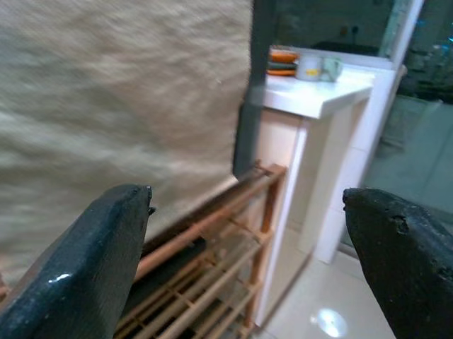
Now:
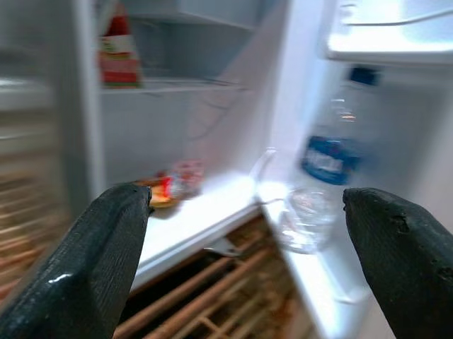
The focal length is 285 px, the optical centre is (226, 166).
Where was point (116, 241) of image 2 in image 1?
on the gripper
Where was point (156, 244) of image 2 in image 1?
hidden
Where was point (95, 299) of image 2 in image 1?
on the gripper
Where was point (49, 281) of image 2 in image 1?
on the gripper
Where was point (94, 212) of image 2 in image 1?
on the gripper
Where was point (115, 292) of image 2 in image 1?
on the gripper
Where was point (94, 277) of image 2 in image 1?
on the gripper
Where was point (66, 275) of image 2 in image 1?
on the gripper
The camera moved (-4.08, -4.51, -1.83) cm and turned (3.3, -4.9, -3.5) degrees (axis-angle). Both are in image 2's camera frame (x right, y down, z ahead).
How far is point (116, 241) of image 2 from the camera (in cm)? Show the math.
Same point in image 1: it moves with the camera, so can't triangulate
Depth by eye ~ 6.8 cm
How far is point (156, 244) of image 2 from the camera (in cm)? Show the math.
Same point in image 1: hidden, so can't triangulate
Depth by eye ~ 39.9 cm
